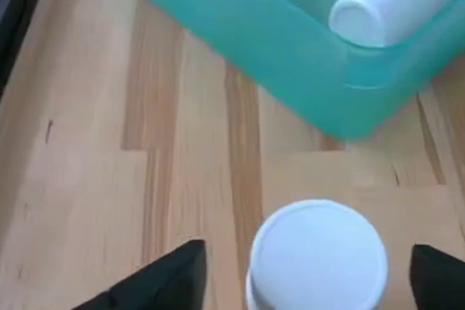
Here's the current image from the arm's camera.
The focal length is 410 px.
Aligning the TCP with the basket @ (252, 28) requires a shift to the left.
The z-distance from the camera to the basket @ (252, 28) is 192 millimetres.
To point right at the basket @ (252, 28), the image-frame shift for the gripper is up.
